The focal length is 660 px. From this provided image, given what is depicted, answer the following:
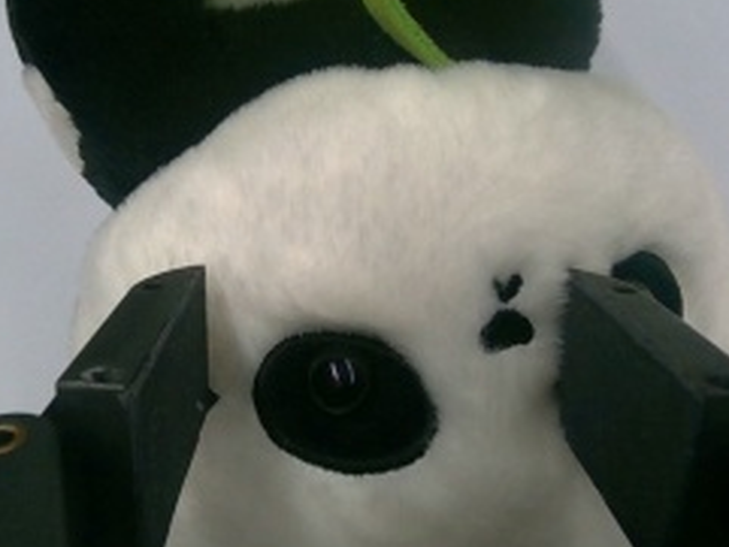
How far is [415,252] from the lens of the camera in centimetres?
10.9

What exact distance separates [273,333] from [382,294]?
19 millimetres

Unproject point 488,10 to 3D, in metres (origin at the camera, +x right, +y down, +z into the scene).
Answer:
(0.023, -0.050, 0.126)

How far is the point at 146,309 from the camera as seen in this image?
3.16 inches

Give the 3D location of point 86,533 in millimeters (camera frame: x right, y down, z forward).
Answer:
(-29, 27, 66)

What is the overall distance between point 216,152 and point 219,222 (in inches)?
0.63

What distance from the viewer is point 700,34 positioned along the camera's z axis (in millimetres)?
263

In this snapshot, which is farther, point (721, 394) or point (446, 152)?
point (446, 152)

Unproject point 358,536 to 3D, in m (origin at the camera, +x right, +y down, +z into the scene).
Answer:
(-0.001, 0.045, 0.114)

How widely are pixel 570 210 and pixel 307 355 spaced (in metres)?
0.048

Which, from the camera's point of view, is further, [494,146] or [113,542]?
[494,146]

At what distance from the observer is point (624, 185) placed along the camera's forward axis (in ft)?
0.318

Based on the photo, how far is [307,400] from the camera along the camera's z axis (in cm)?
11.3

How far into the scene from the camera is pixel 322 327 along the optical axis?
0.112m

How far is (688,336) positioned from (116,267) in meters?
0.078

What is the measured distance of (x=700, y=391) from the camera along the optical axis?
66 mm

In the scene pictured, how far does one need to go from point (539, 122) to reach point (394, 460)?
0.062 m

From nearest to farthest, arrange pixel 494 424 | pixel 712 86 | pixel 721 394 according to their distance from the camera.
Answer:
pixel 721 394 < pixel 494 424 < pixel 712 86

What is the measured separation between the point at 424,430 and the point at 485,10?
0.259 ft

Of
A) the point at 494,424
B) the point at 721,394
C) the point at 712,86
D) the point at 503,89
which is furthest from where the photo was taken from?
the point at 712,86

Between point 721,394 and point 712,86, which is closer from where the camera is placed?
point 721,394

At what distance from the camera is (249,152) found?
0.115m

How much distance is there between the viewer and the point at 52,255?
0.207 meters
